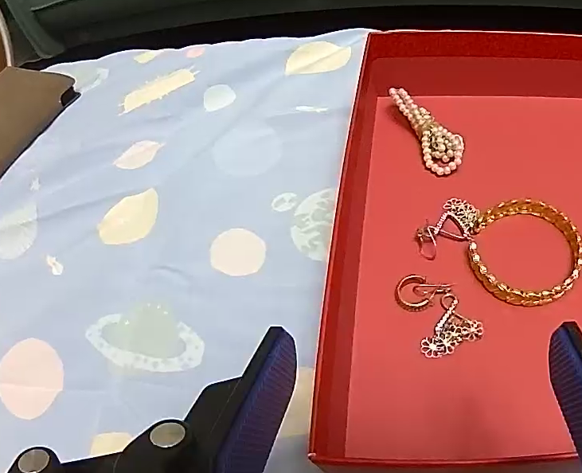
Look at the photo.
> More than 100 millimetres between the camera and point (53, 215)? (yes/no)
yes
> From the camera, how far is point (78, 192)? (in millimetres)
325 millimetres
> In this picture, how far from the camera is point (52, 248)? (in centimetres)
29.7 centimetres
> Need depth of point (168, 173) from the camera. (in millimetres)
312 millimetres
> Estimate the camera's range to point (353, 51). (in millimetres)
352 millimetres
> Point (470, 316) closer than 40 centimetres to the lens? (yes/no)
yes
